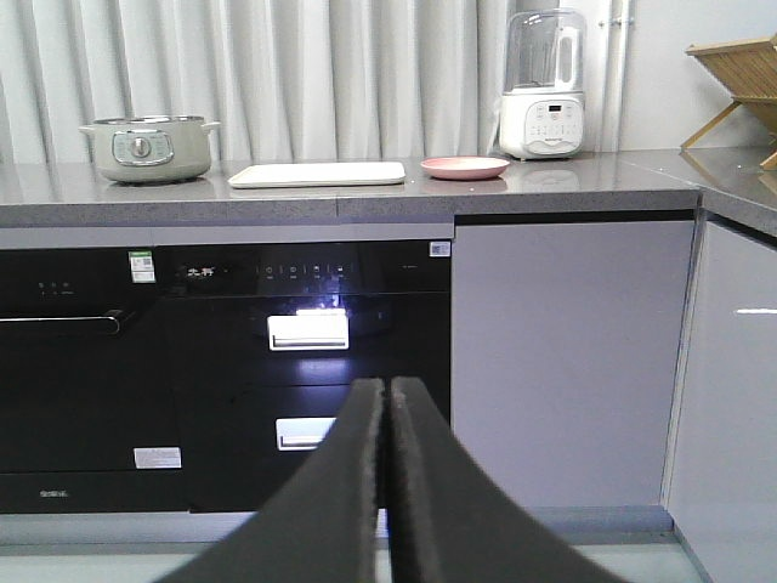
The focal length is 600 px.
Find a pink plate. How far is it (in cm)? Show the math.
Location: (481, 169)
Edge pixels: (424, 168), (505, 168)
Apparent size = 505 − 424 = 81 px
Physical size ≈ 17.3 cm
Depth = focal length × physical size / apparent size = 600 × 17.3 / 81 = 128.1 cm
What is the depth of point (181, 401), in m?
1.28
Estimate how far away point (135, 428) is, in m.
1.30
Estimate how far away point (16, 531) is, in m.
1.39
